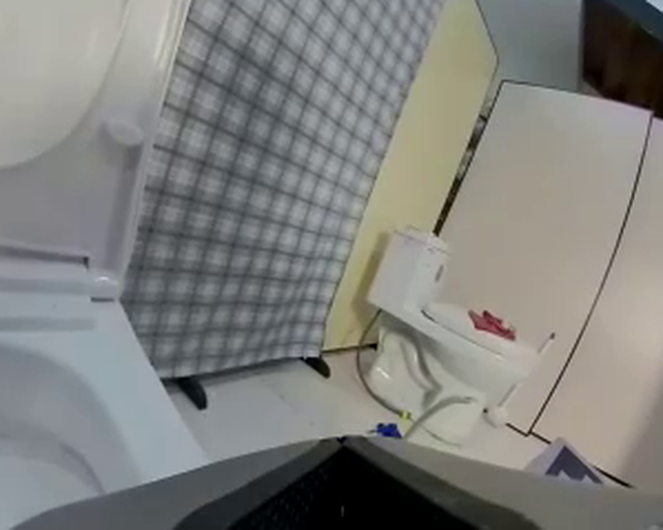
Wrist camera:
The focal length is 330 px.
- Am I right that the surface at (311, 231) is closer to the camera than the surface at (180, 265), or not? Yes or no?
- no
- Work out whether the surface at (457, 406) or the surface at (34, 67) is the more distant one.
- the surface at (457, 406)
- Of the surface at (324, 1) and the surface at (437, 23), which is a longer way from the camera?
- the surface at (437, 23)
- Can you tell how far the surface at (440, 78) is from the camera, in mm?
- ~1238 millimeters
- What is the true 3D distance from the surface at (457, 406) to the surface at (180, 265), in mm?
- ~1046 millimeters
